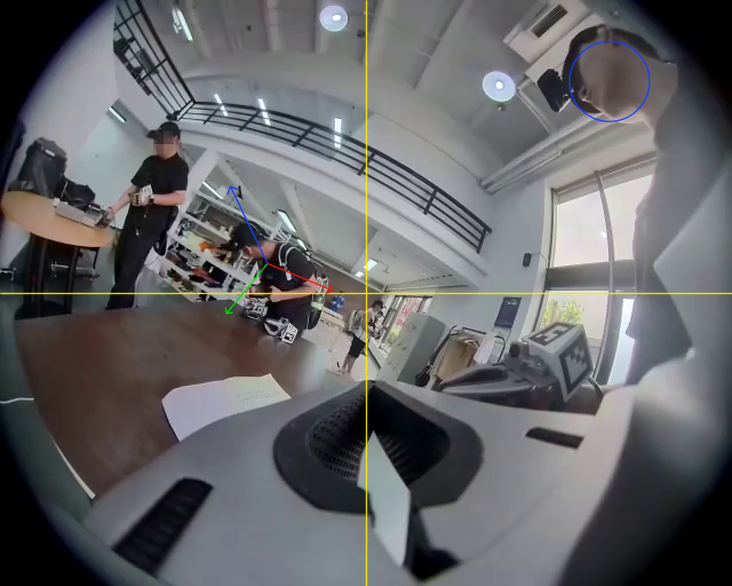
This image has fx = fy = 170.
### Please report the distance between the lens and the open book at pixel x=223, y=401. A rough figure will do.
That's 0.3 meters.

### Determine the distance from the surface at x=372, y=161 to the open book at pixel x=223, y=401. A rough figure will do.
It comes to 3.4 meters.

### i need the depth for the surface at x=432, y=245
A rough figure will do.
About 2.5 meters.

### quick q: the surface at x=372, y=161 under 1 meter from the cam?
no

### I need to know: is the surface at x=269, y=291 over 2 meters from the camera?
no

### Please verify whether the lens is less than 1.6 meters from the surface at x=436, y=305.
no

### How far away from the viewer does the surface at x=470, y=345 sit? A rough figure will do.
2.1 meters from the camera.

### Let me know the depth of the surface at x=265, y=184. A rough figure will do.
Estimated at 3.2 meters.

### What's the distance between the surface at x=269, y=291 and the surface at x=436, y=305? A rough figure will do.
roughly 3.4 meters

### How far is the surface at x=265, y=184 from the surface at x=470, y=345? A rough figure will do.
They're about 5.0 meters apart.

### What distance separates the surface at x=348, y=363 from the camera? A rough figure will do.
About 3.4 meters from the camera.

